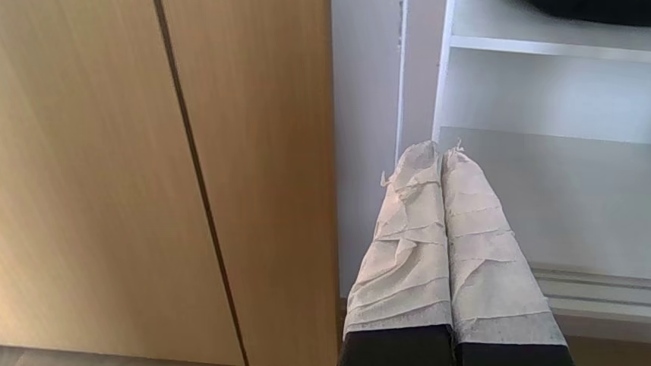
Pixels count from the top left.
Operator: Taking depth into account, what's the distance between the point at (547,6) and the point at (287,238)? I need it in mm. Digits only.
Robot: 526
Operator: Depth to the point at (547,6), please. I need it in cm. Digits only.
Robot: 72.2
